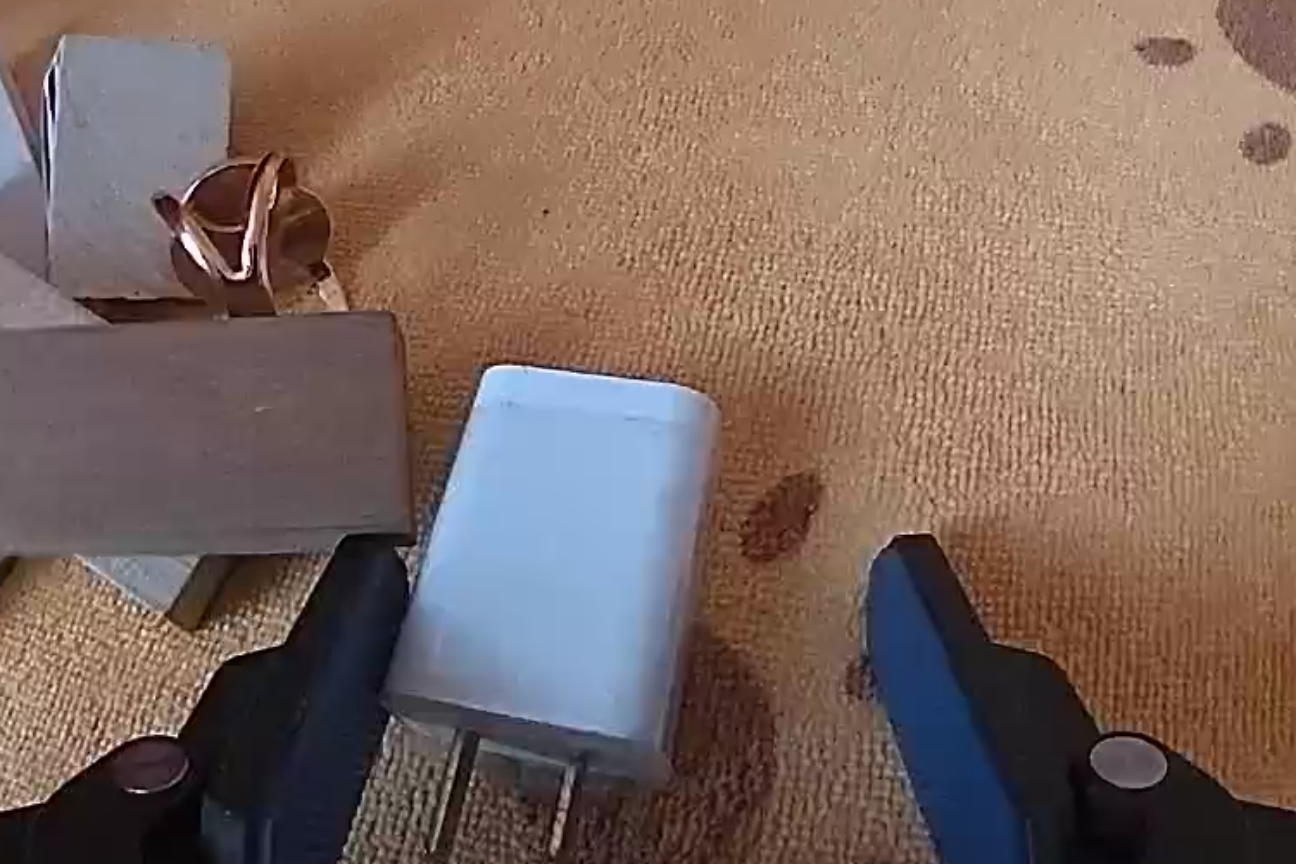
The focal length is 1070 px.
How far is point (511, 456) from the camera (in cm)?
11.8
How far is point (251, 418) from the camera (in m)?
0.118
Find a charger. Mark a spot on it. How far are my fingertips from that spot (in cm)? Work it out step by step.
Where the fingertips would meet: at (654, 578), depth ≈ 12.9 cm
Charger: at (556, 575), depth ≈ 10.8 cm
Ahead = object depth - fingertip depth = 10.8 - 12.9 = -2.1 cm
Right of the fingertips ≈ -1.0 cm
Down from the fingertips ≈ -0.6 cm
Distance = √(ahead² + right² + down²) = √((-2.1)² + (-1.0)² + (-0.6)²) = 2.4 cm
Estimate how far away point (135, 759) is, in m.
0.073
